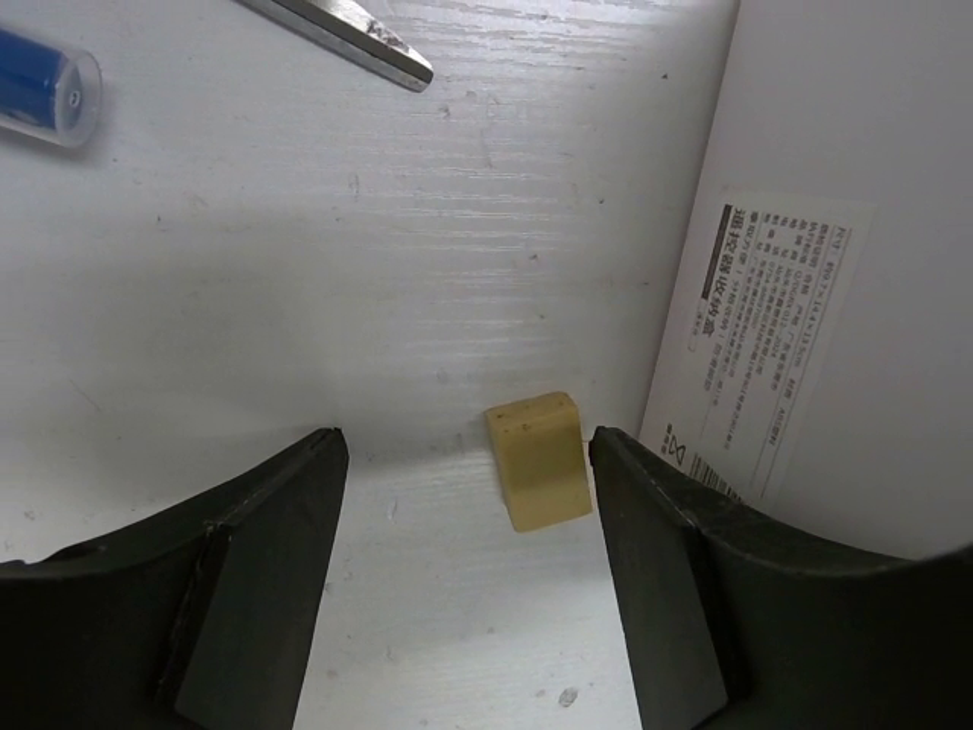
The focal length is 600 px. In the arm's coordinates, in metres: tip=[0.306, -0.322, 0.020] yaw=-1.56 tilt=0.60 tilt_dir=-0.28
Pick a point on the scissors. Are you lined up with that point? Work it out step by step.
Scissors: at (339, 26)
Spot straight below the gripper: (462, 425)
Gap right in the image ~ -0.024 m
Gap up in the image ~ 0.092 m
Image right, in the arm's axes = (cos(yaw), sin(yaw)) = (cos(-1.56), sin(-1.56)) = (0.011, -1.000)
Image up, in the arm's axes = (-sin(yaw), cos(yaw)) = (1.000, 0.011)
Move = gap right * image right + gap up * image up = -0.024 * (0.011, -1.000) + 0.092 * (1.000, 0.011) = (0.092, 0.025) m
Goal = tip + move = (0.306, -0.322) + (0.092, 0.025) = (0.398, -0.297) m
Length of the move = sqrt(0.092**2 + 0.025**2) = 0.095 m
Lined up (within 0.02 m)? 0.095 >= 0.02, so no
